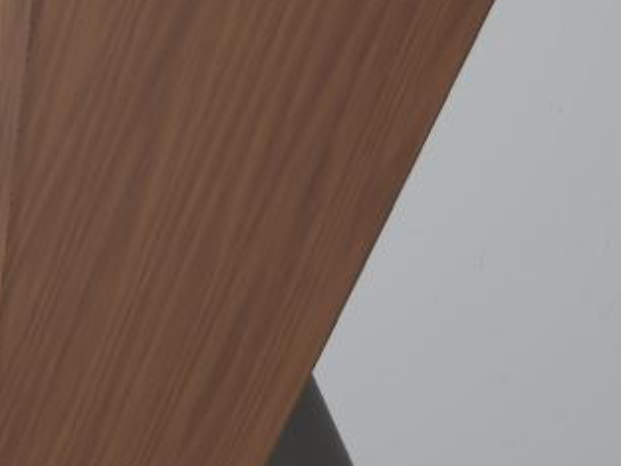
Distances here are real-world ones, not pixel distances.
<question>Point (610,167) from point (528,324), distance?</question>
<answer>217 mm</answer>
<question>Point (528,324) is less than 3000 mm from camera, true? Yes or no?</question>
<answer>Yes</answer>
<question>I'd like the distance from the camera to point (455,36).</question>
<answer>373 mm</answer>
